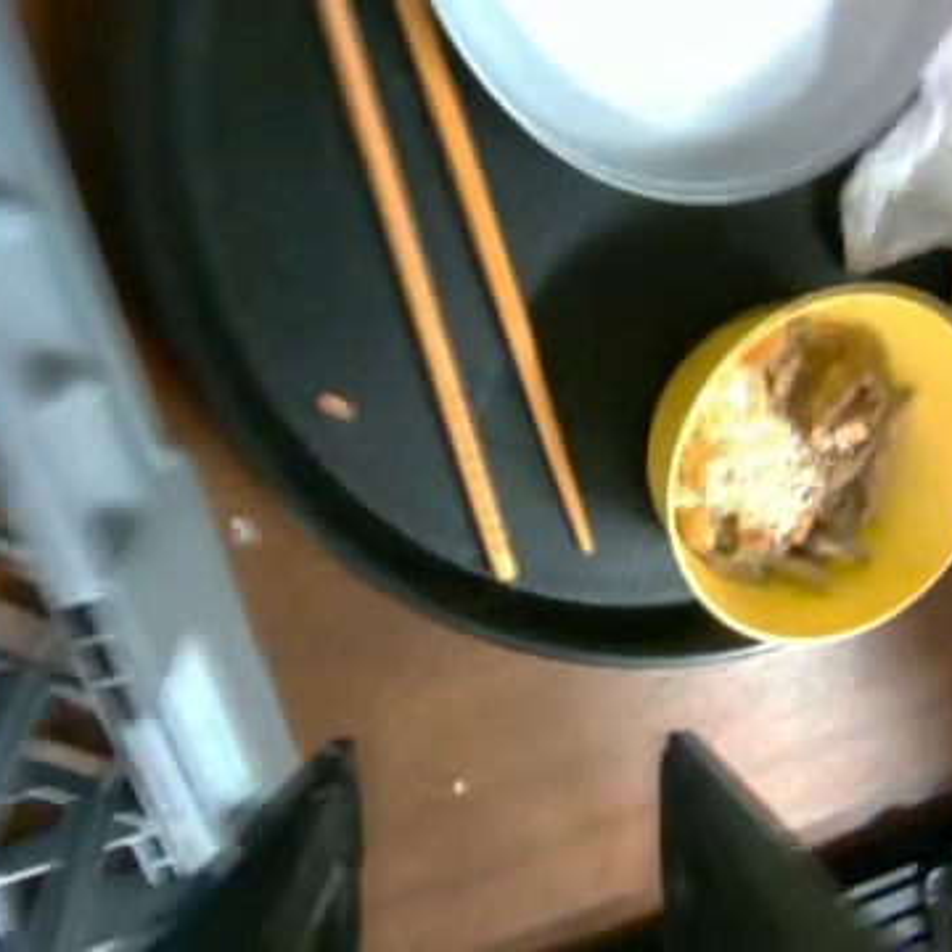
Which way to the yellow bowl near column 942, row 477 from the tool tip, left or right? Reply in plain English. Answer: Going by the photo, right.
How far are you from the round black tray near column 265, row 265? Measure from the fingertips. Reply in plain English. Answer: Around 20.3 cm, I'd say.
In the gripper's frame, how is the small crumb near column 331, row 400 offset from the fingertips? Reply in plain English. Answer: The fingertips will meet the small crumb near column 331, row 400 after a gripper-frame move of 5.9 cm left, 2.7 cm down and 18.7 cm forward.
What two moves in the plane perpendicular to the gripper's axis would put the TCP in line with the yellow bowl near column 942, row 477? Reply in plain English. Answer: To center the yellow bowl near column 942, row 477 on the tool axis, the gripper moves 15.0 cm right and 6.0 cm down.
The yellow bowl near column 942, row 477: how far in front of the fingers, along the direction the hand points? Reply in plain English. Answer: The yellow bowl near column 942, row 477: 19.9 cm.
